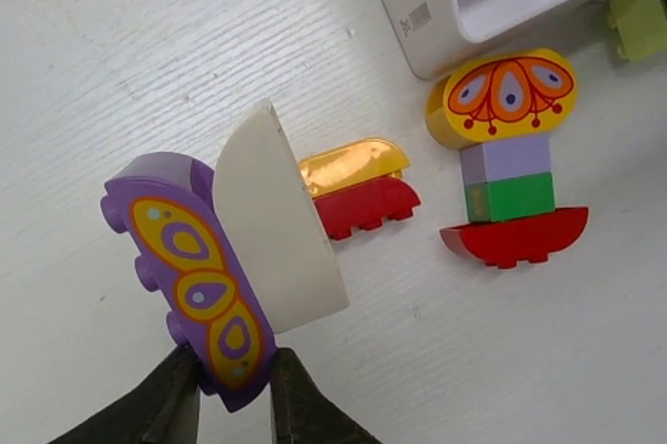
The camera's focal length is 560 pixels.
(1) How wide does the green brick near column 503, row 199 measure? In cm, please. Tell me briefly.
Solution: Best guess: 1.9 centimeters.
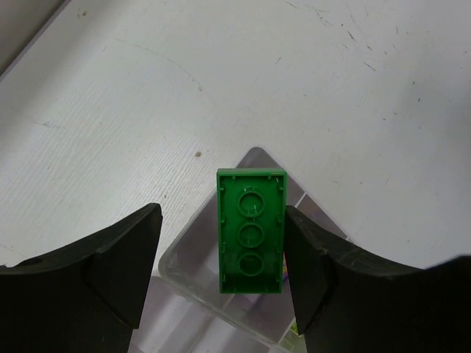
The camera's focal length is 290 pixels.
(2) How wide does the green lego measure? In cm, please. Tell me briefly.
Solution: Best guess: 3.0 centimeters.
